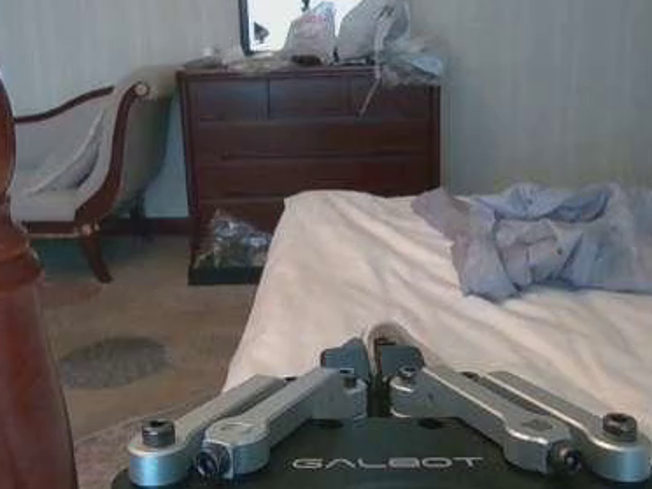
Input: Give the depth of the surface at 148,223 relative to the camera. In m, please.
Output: 3.634
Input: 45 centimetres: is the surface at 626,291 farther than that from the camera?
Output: yes
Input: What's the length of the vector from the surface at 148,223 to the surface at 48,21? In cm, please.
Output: 112.8
